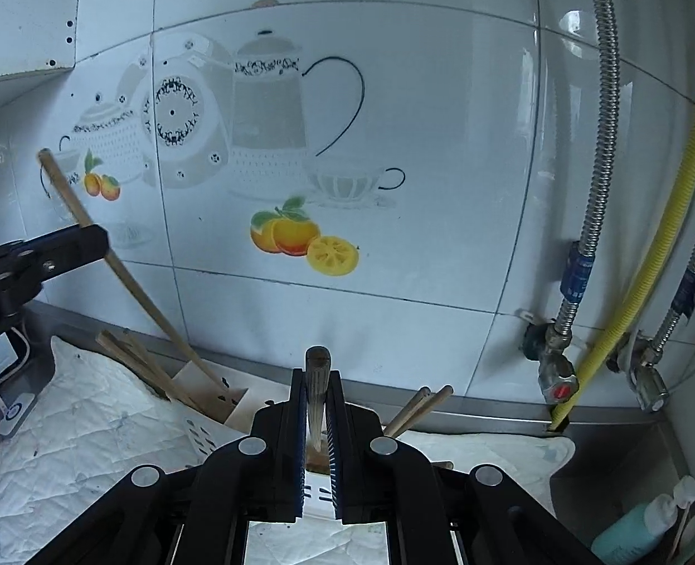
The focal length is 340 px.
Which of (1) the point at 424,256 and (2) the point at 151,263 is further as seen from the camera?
(2) the point at 151,263

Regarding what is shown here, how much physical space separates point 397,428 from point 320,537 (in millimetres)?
204

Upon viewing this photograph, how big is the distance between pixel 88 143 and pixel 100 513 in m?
0.394

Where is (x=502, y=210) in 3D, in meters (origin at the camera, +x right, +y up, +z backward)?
(0.127, 0.058, -0.254)

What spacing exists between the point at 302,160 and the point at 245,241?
3.73 inches

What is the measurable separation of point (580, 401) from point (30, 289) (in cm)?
47.9

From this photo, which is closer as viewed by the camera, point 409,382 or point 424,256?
point 424,256

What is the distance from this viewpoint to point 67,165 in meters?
0.297

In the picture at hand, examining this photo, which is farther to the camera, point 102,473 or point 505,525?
point 102,473

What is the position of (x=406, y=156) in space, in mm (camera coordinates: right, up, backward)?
(46, 96, -250)

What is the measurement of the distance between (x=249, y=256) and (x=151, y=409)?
29.4cm

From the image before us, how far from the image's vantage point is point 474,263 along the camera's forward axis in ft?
0.917

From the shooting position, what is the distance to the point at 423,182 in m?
0.256

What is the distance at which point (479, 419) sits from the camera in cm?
32.9

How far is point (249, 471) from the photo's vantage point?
0.218 ft

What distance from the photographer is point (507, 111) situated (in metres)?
0.217

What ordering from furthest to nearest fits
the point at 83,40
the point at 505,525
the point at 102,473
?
the point at 102,473
the point at 83,40
the point at 505,525

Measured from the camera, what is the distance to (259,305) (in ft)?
1.117

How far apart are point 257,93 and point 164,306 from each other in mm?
267

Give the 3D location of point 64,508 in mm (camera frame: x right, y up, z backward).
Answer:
(-336, -277, -238)

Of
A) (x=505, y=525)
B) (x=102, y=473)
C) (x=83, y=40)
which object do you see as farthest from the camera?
(x=102, y=473)

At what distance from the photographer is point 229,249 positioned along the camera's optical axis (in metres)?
0.315

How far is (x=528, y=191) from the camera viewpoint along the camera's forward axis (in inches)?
9.52
